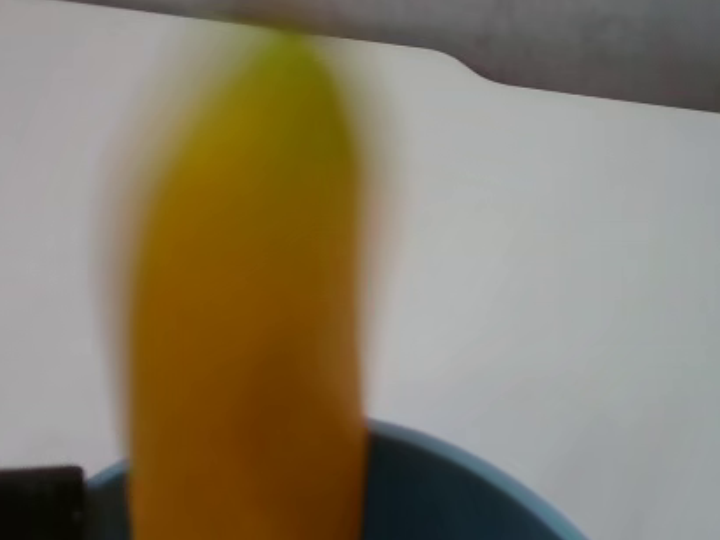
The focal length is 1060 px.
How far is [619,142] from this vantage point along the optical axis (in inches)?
20.21

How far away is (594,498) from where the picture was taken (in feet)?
1.172

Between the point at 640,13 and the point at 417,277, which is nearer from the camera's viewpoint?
the point at 417,277

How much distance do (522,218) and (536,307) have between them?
0.061 metres

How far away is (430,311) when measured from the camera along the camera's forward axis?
1.467 ft

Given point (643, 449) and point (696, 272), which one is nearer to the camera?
point (643, 449)

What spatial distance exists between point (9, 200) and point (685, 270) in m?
0.349

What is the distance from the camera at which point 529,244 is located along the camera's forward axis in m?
0.468

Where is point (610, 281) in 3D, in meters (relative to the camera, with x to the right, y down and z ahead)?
(0.105, 0.005, 0.440)

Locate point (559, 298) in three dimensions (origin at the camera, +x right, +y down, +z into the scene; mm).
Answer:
(83, 12, 437)

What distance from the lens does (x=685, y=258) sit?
442 millimetres

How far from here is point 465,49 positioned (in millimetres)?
625

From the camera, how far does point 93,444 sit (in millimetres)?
424

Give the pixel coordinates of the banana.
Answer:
[242, 393]

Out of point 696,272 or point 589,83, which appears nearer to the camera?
point 696,272

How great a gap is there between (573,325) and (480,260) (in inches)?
2.35

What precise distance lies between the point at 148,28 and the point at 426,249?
31.5 centimetres

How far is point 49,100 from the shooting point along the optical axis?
0.652 metres
